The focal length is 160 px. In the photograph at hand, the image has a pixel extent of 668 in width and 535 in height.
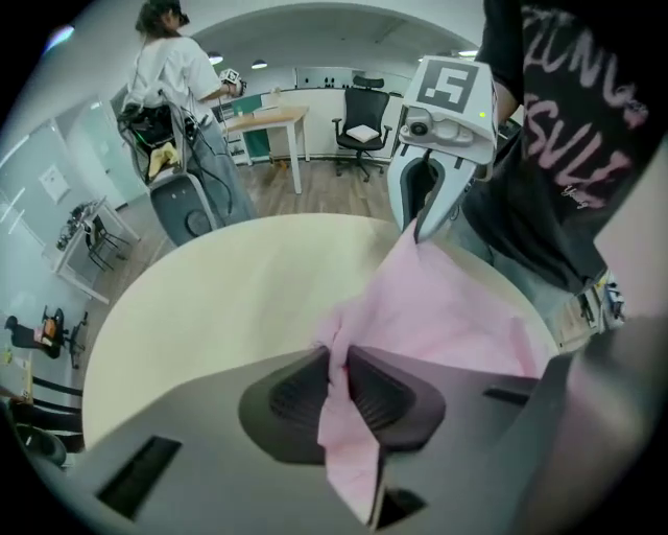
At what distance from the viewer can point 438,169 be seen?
5.10 inches

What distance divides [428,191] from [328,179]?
69.87 inches

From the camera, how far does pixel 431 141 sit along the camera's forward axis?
0.124 metres

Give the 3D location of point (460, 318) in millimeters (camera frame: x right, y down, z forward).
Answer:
(149, 57, 151)

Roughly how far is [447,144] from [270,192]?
1.770 m

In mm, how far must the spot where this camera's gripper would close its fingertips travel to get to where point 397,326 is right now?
63

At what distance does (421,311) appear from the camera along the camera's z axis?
15.0 centimetres

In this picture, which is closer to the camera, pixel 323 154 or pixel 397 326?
pixel 397 326

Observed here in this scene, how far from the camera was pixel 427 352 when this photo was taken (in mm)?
134

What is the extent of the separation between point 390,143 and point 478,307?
2.349 meters

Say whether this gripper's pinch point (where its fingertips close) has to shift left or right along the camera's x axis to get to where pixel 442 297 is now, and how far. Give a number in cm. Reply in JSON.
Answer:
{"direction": "right", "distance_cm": 11.7}

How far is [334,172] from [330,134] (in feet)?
1.889

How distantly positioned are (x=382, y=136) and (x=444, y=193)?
216.8 centimetres

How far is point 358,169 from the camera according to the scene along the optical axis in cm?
181.8

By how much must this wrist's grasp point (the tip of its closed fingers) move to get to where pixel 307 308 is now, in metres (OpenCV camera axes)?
(-0.037, -0.010, 0.060)

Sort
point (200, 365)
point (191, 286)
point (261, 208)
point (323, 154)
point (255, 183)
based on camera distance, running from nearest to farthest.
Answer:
point (200, 365), point (191, 286), point (261, 208), point (255, 183), point (323, 154)

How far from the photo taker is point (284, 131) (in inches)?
61.05

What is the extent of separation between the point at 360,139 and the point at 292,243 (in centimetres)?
176.0

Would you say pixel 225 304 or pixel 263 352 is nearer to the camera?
pixel 263 352

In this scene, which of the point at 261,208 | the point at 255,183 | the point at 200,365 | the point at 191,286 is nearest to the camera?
the point at 200,365

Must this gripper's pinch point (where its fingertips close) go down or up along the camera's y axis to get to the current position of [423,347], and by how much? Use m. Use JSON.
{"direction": "down", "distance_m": 0.026}

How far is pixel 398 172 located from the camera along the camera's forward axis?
0.161 meters

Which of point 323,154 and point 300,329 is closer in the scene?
point 300,329

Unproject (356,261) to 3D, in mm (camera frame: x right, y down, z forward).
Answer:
(30, -11, 203)

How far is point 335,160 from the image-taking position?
194.0 cm

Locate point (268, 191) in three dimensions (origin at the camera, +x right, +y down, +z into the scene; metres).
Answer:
(-0.706, -0.852, 1.540)

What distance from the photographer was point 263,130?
1.535 meters
